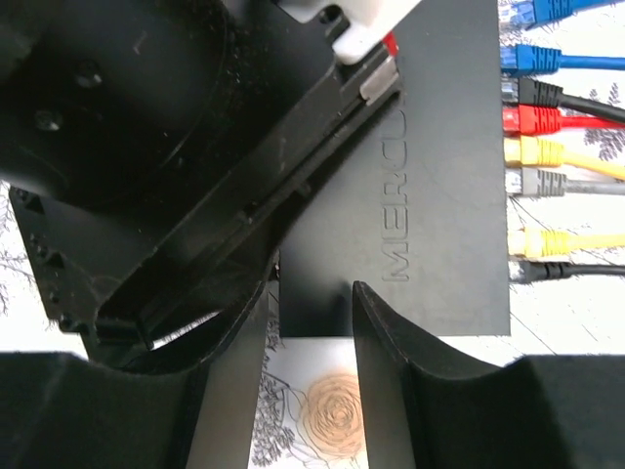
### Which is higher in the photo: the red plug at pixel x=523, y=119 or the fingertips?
The red plug at pixel x=523, y=119

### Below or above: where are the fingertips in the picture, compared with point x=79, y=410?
Above

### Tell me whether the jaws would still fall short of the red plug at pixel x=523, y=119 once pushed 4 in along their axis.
No

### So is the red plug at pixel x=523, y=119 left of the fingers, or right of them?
Right

